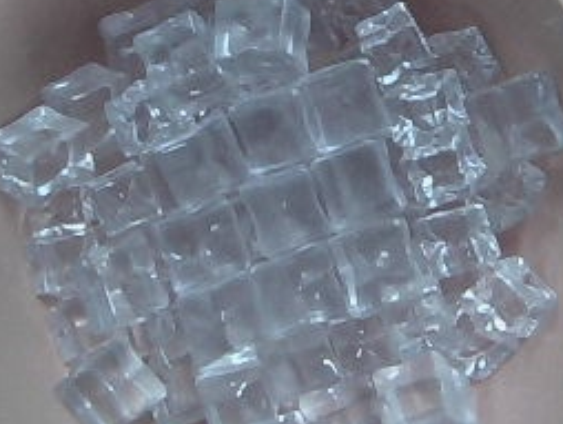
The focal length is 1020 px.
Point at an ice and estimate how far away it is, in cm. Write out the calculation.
Location: (109, 389)
Edges: (75, 417), (142, 362)
Size in pixels = √((142 - 75)² + (417 - 362)²) = 87 px
Physical size ≈ 2.6 cm
Depth = focal length × physical size / size in pixels = 1020 × 2.6 / 87 = 30.5 cm
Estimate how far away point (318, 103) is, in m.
0.306
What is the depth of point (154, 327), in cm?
31.9
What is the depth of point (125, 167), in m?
0.319
